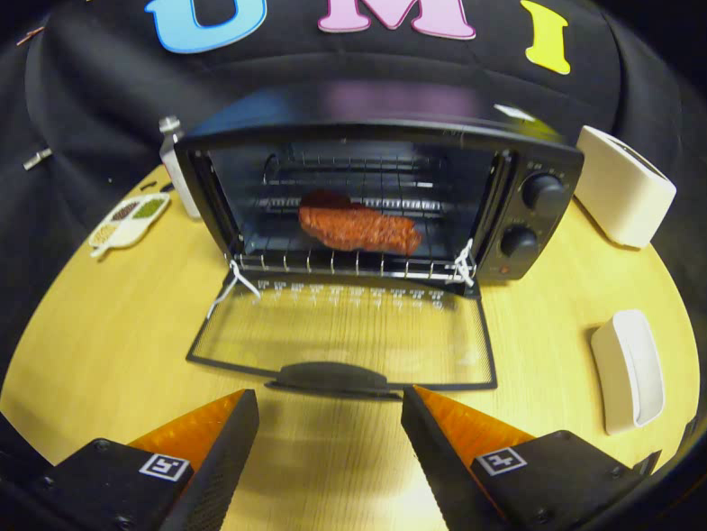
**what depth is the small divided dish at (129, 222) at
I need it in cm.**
45.4 centimeters

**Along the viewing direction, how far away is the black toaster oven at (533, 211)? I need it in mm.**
191 millimeters

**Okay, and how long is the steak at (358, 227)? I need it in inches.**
4.2 inches

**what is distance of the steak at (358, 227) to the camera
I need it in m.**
0.236 meters

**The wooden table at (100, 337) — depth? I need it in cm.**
31.1 centimeters

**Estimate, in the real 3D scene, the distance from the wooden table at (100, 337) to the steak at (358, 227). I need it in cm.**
37.4 centimeters

